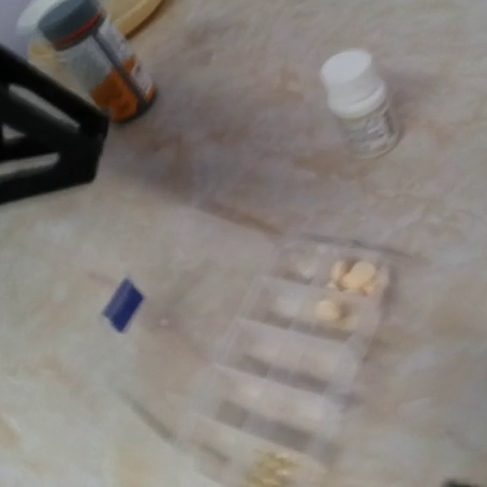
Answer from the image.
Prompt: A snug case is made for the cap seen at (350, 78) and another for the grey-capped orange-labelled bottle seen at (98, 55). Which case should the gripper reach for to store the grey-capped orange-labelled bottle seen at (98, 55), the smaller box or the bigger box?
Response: the bigger box

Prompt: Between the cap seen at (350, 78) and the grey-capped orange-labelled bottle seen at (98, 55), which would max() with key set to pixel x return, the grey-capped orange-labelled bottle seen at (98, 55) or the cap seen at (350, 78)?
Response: the cap

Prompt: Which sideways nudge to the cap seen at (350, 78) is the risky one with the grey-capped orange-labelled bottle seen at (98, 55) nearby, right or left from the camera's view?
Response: left

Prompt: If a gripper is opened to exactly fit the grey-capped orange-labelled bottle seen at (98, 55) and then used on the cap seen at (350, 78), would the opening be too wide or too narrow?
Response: too wide

